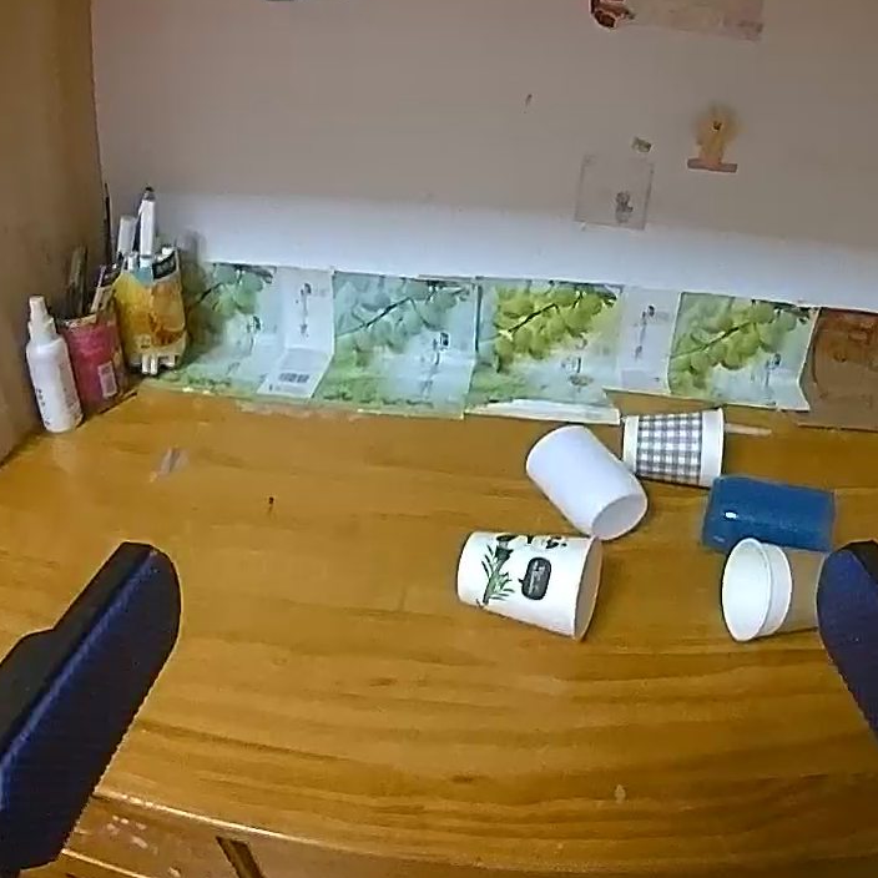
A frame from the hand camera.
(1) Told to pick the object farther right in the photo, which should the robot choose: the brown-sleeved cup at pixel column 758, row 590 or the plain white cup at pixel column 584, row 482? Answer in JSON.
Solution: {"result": "the brown-sleeved cup"}
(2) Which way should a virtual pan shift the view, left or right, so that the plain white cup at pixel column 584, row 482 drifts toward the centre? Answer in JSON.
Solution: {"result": "right"}
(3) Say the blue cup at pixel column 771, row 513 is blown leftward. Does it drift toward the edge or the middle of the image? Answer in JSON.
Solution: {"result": "the middle"}
